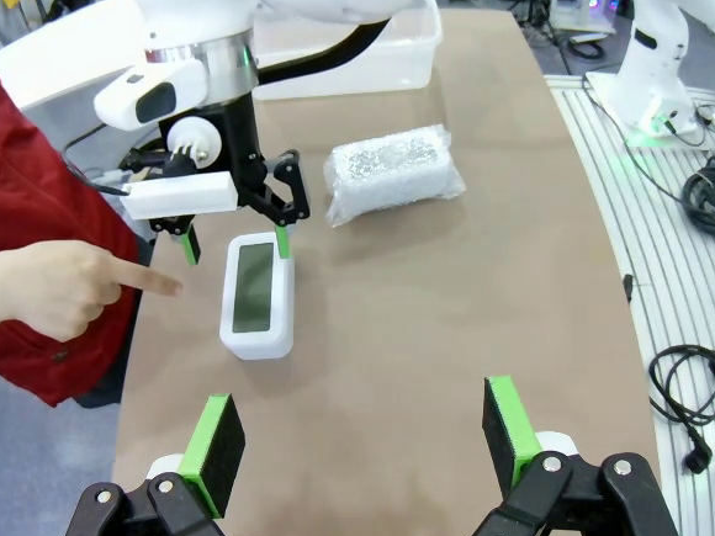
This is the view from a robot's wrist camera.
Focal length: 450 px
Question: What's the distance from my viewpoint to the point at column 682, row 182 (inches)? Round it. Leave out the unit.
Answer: 28

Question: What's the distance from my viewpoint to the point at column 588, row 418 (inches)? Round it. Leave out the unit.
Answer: 16

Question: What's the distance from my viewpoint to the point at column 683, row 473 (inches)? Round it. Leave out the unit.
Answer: 18

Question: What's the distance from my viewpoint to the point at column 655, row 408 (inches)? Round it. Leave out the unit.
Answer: 20

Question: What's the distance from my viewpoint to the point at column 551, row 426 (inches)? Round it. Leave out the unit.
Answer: 16

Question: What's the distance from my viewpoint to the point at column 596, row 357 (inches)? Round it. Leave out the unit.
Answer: 17

